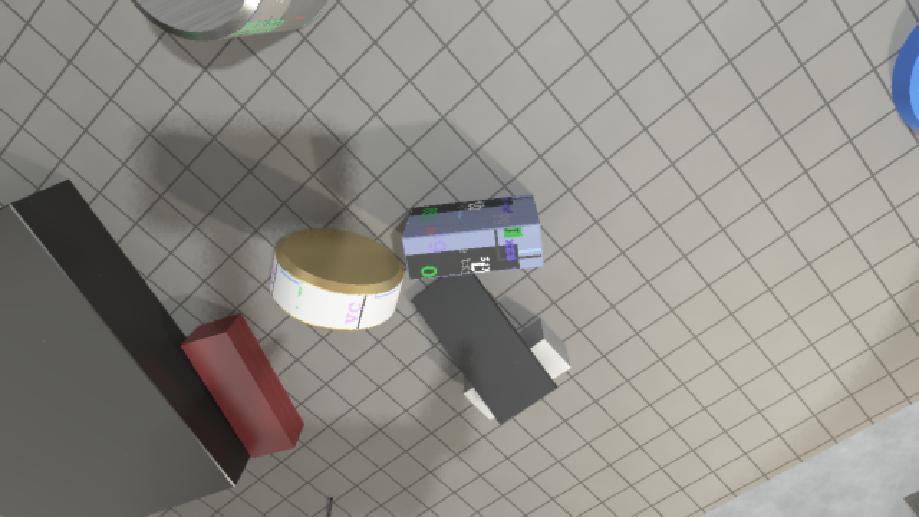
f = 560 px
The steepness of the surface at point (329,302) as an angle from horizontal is 5 deg.
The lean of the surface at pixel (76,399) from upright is 90 deg.
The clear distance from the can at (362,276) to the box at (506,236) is 0.8 cm.
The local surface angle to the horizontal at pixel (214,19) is 1 deg.
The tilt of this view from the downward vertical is 24 deg.
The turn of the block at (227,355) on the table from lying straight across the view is 71 deg.
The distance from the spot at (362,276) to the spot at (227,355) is 15.0 cm.
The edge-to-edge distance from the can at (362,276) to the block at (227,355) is 7.0 cm.
